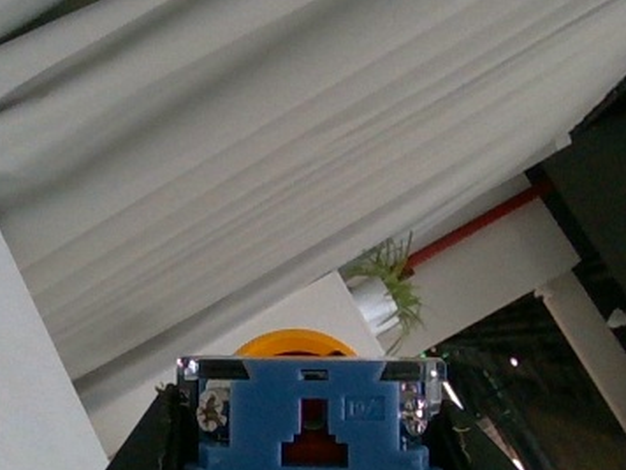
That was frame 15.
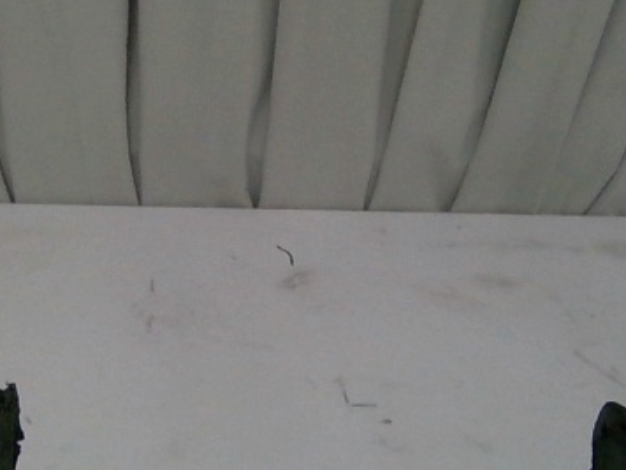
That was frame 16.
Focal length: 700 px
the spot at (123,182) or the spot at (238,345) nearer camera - the spot at (238,345)
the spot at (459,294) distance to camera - 24 inches
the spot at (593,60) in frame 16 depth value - 25 inches
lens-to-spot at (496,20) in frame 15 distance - 47 inches
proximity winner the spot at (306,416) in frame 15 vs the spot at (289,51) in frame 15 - the spot at (306,416) in frame 15
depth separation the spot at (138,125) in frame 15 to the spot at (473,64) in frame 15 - 16 inches
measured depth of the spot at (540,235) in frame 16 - 28 inches
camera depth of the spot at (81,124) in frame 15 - 33 inches
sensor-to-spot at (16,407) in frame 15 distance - 29 inches
